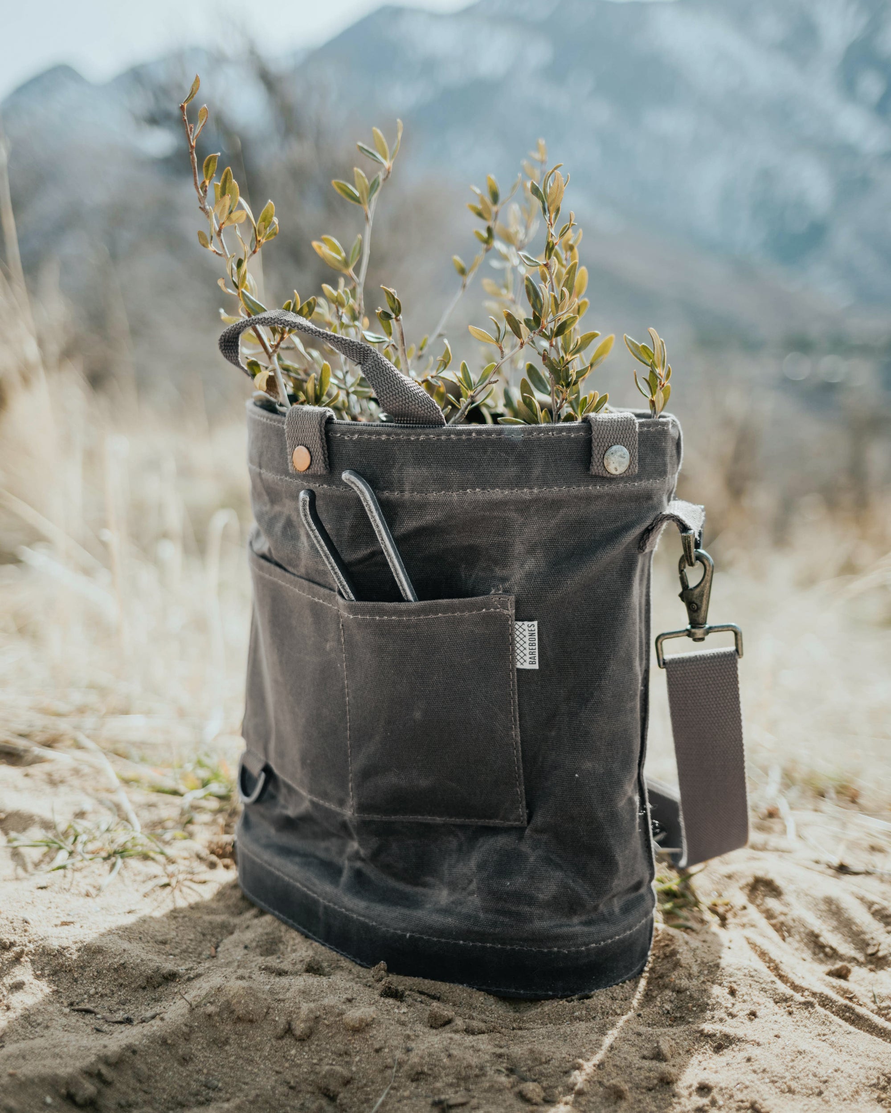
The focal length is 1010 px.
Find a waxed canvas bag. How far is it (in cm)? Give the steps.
Position in the image: (471, 690)
Endpoints: (365, 345), (533, 996)
Apparent span = sqrt((533 - 365)^2 + (996 - 345)^2) = 672 px
Actual span ≈ 33.8 cm
Distance from the camera = focal length * actual span / apparent span = 1010 * 33.8 / 672 = 50.8 cm
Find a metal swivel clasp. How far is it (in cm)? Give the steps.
Position in the image: (696, 601)
Endpoints: (692, 533), (697, 640)
Apparent span = sqrt((697 - 692)^2 + (640 - 533)^2) = 107 px
Actual span ≈ 5.6 cm
Distance from the camera = focal length * actual span / apparent span = 1010 * 5.6 / 107 = 52.9 cm
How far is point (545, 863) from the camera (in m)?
0.503
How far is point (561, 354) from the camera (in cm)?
52.8
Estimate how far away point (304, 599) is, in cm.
53.7
